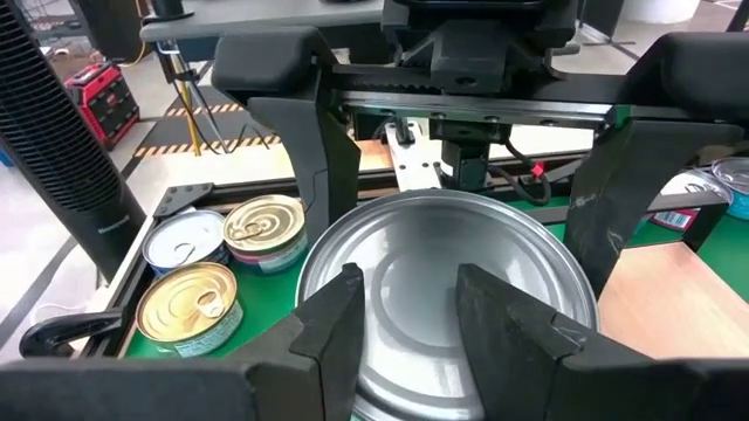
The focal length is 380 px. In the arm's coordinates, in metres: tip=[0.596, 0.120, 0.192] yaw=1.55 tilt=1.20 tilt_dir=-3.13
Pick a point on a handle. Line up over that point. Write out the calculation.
Handle: at (45, 339)
Spot straight below the gripper: (412, 280)
Offset right in the picture ≈ -0.269 m
Offset up in the picture ≈ 0.077 m (measured parallel to the ground, though from here the point appears below the landing spot)
Picture right, in the arm's axes = (cos(yaw), sin(yaw)) = (cos(1.55), sin(1.55)) = (0.021, 1.000)
Picture up, in the arm's axes = (-sin(yaw), cos(yaw)) = (-1.000, 0.021)
Move = offset right × picture right + offset up × picture up = -0.269 × (0.021, 1.000) + 0.077 × (-1.000, 0.021) = (-0.083, -0.267) m
Goal = tip + move = (0.596, 0.120) + (-0.083, -0.267) = (0.513, -0.147) m
Distance to move = √((-0.083)² + (-0.267)²) = 0.280 m
Lined up before the move (within 0.02 m)? 0.280 ≥ 0.02, so no
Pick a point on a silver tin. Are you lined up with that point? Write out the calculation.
Silver tin: at (183, 243)
Spot straight below the gripper: (412, 280)
Offset right in the picture ≈ -0.193 m
Offset up in the picture ≈ 0.163 m
Picture right, in the arm's axes = (cos(yaw), sin(yaw)) = (cos(1.55), sin(1.55)) = (0.021, 1.000)
Picture up, in the arm's axes = (-sin(yaw), cos(yaw)) = (-1.000, 0.021)
Move = offset right × picture right + offset up × picture up = -0.193 × (0.021, 1.000) + 0.163 × (-1.000, 0.021) = (-0.167, -0.190) m
Goal = tip + move = (0.596, 0.120) + (-0.167, -0.190) = (0.429, -0.070) m
Distance to move = √((-0.167)² + (-0.190)²) = 0.253 m
Lined up (within 0.02 m)? 0.253 ≥ 0.02, so no
